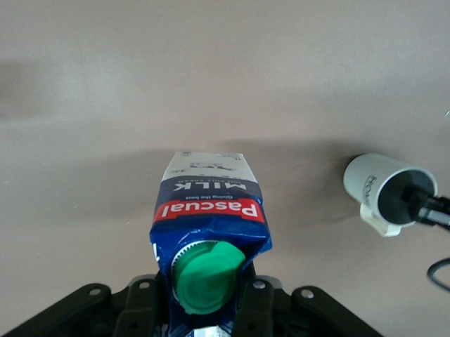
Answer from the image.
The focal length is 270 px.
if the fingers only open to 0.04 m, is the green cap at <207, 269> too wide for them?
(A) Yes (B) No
(B)
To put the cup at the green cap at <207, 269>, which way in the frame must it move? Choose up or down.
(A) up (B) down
(B)
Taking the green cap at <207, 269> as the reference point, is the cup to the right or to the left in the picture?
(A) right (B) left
(A)
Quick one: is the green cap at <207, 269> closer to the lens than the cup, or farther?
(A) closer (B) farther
(A)
